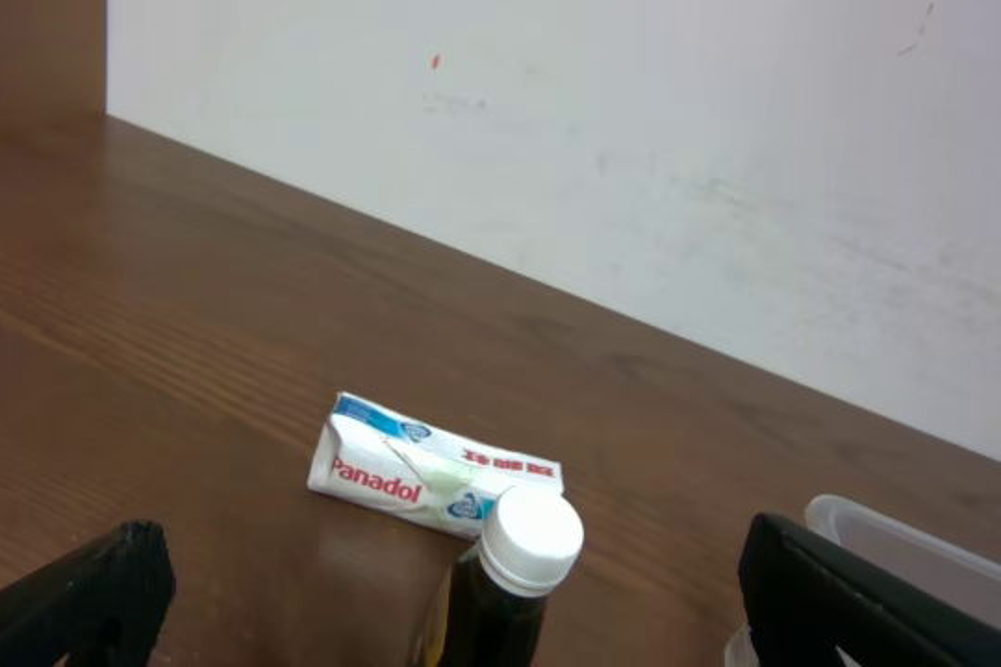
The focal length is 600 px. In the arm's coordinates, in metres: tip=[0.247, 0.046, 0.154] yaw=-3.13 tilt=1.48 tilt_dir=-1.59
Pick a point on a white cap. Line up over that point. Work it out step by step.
White cap: at (531, 547)
Spot straight below the gripper: below the picture
Gap right in the picture ≈ 0.048 m
Gap up in the picture ≈ 0.057 m
Picture right, in the arm's axes = (cos(yaw), sin(yaw)) = (cos(-3.13), sin(-3.13)) = (-1.000, -0.012)
Picture up, in the arm's axes = (-sin(yaw), cos(yaw)) = (0.012, -1.000)
Move = gap right · picture right + gap up · picture up = 0.048 · (-1.000, -0.012) + 0.057 · (0.012, -1.000) = (-0.047, -0.058) m
Target = tip + move = (0.247, 0.046) + (-0.047, -0.058) = (0.200, -0.012) m
Distance to move = √((-0.047)² + (-0.058)²) = 0.075 m
Lined up already (within 0.02 m)? 0.075 ≥ 0.02, so no
